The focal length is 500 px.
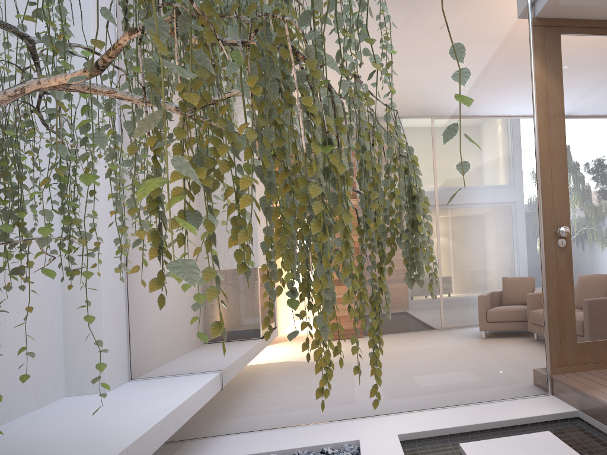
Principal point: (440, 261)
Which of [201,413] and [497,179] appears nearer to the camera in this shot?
[201,413]

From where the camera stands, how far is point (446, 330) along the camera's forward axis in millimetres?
3271

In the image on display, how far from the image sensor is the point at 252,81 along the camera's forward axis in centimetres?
69

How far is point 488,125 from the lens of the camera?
3.36 m

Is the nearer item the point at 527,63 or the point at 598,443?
the point at 598,443

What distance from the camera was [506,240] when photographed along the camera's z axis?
11.0ft

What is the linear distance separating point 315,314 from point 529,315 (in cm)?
141

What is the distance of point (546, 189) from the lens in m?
3.42

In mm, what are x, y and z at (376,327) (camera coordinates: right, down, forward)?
(-158, 159, 1194)

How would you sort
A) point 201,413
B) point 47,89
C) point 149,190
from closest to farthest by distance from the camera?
1. point 149,190
2. point 47,89
3. point 201,413

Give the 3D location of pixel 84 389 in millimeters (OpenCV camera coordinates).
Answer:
(-1854, 667, 2589)

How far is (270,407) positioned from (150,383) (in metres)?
0.67

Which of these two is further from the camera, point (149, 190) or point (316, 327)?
point (316, 327)

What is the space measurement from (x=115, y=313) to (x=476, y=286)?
83.0 inches

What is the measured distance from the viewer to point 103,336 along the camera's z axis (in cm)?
261

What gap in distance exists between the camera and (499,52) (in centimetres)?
339

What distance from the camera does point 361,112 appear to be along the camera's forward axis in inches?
45.6

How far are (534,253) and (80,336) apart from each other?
8.75 ft

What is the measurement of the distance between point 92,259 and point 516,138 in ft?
8.49

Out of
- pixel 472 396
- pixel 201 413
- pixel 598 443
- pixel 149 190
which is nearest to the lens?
pixel 149 190

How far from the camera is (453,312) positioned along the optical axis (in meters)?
3.28

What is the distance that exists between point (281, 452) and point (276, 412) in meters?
0.41

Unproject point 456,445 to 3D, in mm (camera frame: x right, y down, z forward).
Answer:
(89, 1001, 2711)
